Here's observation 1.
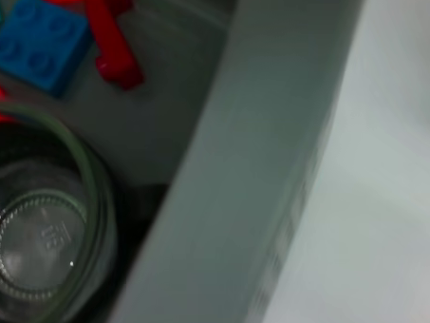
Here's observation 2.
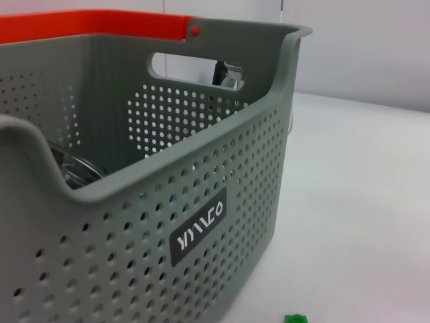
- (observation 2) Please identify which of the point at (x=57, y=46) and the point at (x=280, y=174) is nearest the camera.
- Checking the point at (x=57, y=46) against the point at (x=280, y=174), the one with less depth is the point at (x=280, y=174).
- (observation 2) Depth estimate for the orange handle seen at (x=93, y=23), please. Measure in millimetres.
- The distance between the camera and the orange handle seen at (x=93, y=23) comes out to 435 mm.
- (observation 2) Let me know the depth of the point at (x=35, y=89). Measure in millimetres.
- The point at (x=35, y=89) sits 401 mm from the camera.
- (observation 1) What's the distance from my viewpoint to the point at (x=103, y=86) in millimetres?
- The point at (x=103, y=86) has a depth from the camera of 232 mm.
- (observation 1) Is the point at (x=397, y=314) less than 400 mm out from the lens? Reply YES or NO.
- YES.
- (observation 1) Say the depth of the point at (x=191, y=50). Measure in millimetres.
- Relative to the camera, the point at (x=191, y=50) sits at a depth of 232 mm.
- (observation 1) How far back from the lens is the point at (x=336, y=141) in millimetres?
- Seen from the camera, the point at (x=336, y=141) lies at a depth of 219 mm.
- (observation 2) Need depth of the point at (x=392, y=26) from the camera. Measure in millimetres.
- The point at (x=392, y=26) sits 814 mm from the camera.
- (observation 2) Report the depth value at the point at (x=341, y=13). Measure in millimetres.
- The distance from the camera to the point at (x=341, y=13) is 844 mm.
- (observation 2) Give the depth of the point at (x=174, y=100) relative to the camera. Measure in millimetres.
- As far as I can tell, the point at (x=174, y=100) is 441 mm from the camera.
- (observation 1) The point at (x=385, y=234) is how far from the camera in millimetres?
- The depth of the point at (x=385, y=234) is 206 mm.
